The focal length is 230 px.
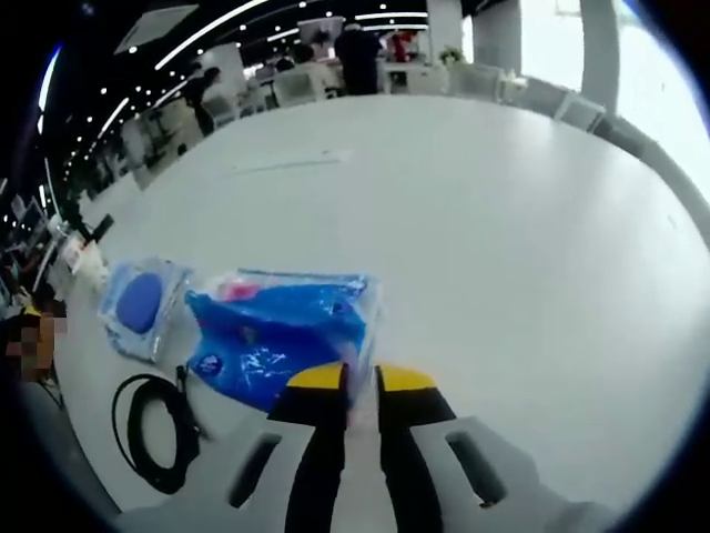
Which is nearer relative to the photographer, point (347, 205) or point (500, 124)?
point (347, 205)

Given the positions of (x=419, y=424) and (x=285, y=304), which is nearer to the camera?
(x=419, y=424)

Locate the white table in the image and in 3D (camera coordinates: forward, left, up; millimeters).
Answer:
[499,222], at (206, -142, 40)

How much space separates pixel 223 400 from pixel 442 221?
9.50 inches

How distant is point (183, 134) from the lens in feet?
10.639

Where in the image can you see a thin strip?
[288, 164]

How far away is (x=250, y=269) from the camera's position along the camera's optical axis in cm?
20.6

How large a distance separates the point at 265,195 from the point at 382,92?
2.615 meters

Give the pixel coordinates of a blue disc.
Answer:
(139, 305)

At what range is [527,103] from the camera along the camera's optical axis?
4.204ft

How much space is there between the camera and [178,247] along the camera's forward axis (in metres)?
0.253

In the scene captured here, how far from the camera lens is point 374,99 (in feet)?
2.145

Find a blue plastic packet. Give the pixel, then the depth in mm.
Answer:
[277,333], 126 mm

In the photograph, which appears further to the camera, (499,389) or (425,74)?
(425,74)

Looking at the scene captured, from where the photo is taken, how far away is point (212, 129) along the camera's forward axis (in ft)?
8.248

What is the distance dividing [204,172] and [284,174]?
0.274 m

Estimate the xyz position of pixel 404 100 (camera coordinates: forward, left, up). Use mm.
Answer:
(610, -142, 511)

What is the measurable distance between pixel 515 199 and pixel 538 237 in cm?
6.5

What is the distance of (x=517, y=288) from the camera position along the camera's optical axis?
15.7cm

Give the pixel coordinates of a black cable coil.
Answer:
[155, 428]

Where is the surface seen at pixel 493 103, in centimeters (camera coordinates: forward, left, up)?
(61.3, -48.8, 57.8)

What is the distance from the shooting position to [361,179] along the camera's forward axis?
0.285 metres
